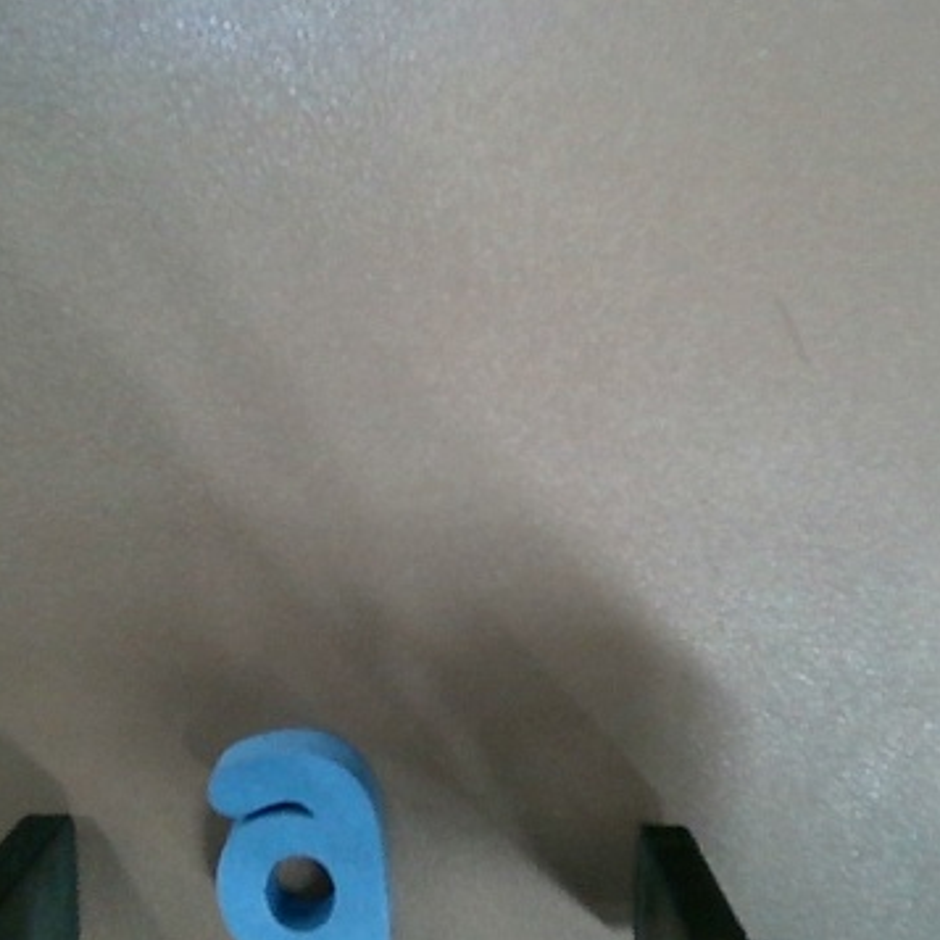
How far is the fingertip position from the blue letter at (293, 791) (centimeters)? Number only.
3.4
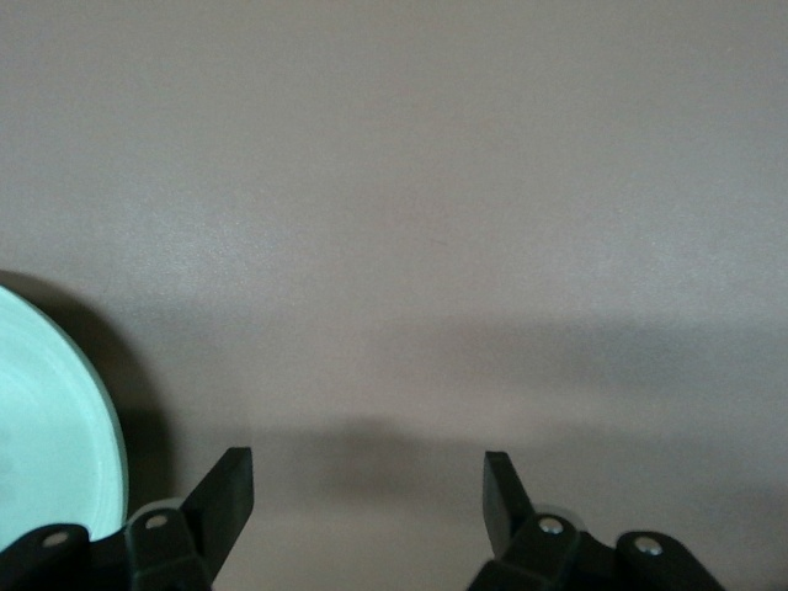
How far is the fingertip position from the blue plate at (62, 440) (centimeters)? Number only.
15.7
